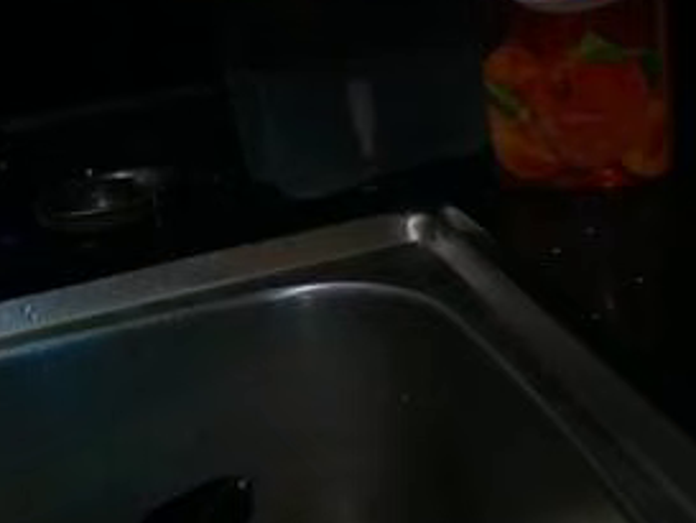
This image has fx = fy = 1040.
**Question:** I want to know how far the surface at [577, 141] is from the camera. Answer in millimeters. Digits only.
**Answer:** 485

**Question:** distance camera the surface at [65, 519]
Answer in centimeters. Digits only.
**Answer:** 55.3

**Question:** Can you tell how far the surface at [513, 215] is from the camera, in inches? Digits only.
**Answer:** 19.5

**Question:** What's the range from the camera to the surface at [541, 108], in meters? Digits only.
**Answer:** 0.485

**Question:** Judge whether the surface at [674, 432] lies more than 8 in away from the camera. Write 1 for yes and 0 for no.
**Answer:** 1

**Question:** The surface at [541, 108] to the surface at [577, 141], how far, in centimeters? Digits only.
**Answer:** 2.3

